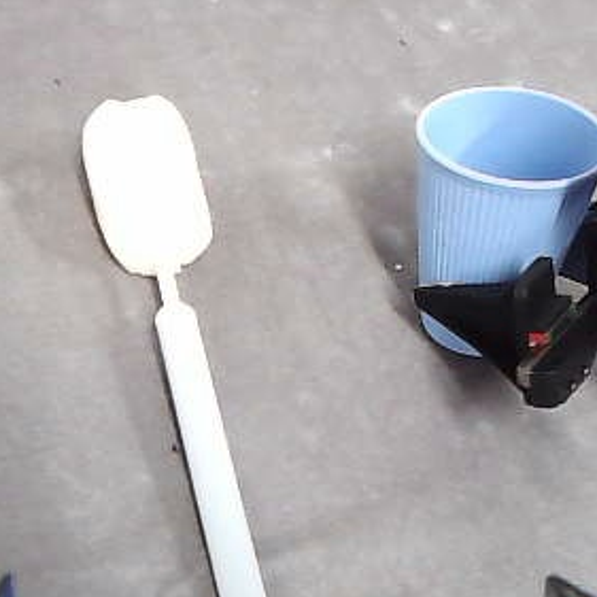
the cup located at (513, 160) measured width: 7 centimetres.
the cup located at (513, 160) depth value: 45 centimetres.
